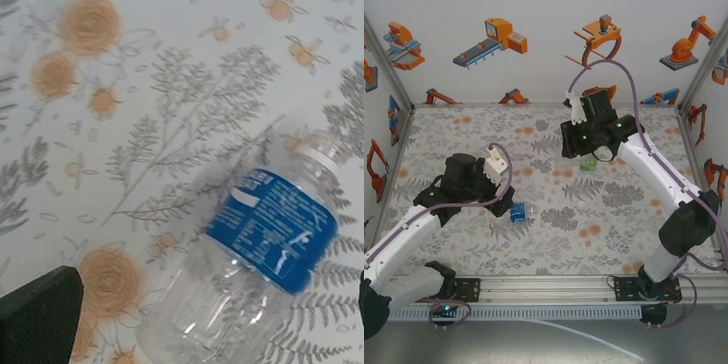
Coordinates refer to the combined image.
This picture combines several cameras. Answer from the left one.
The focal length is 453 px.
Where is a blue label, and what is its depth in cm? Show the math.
Pixel: (271, 226)
Opposite edges: (228, 196), (321, 258)
Size in the image = sqrt((321 - 228)^2 + (258 - 196)^2) = 112 px
True size: about 6.0 cm
Distance = focal length * true size / size in the image = 453 * 6.0 / 112 = 24.3 cm
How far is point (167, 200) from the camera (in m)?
0.296
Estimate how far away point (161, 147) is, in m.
0.298
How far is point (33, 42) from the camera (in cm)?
30.1
